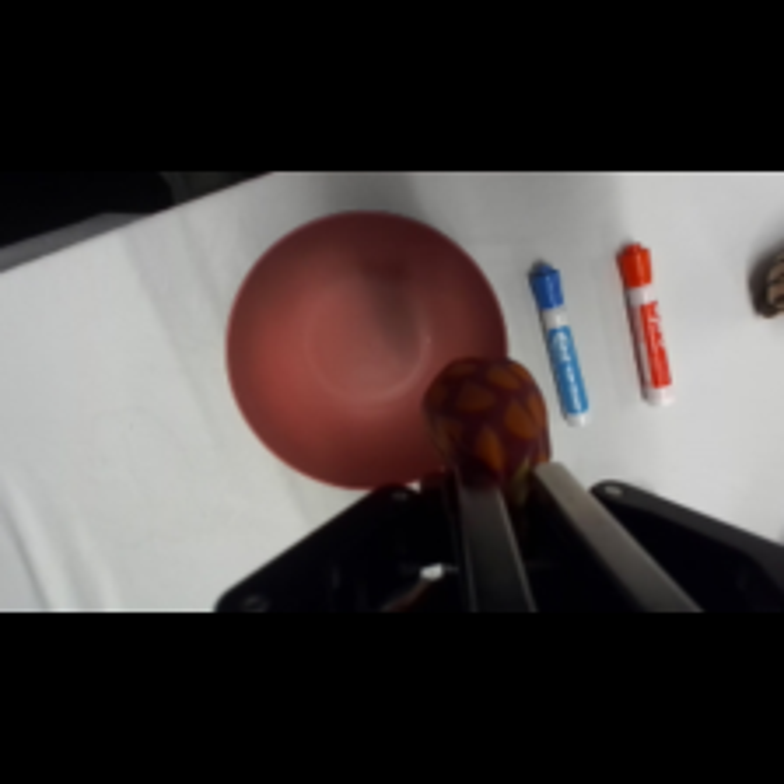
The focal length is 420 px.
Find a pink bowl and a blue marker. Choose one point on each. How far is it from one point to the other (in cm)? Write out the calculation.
Pink bowl: at (337, 337), depth: about 31.3 cm
Blue marker: at (544, 281), depth: about 29.5 cm
Gap across the image: about 15.1 cm
Depth gap = 31.3 - 29.5 = 1.8 cm
Distance = sqrt(gap across the image^2 + depth gap^2) = sqrt(15.1^2 + 1.8^2) = 15.2 cm
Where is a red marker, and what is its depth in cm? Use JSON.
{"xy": [635, 264], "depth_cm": 29.5}
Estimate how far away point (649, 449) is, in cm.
34.6
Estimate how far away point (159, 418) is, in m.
0.33
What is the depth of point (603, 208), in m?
0.29
